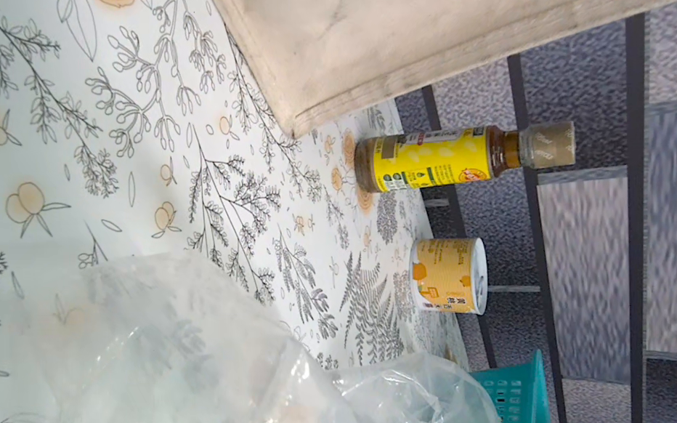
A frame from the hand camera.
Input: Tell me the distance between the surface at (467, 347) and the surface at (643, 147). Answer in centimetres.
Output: approx 36.9 centimetres
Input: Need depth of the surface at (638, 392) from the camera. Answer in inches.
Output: 31.4 inches from the camera.
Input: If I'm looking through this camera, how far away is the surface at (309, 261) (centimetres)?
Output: Its depth is about 34.7 centimetres.
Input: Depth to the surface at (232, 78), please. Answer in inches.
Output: 10.6 inches from the camera.
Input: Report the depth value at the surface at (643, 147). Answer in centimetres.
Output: I'd estimate 56.5 centimetres.
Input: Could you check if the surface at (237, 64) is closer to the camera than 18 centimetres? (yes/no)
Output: no
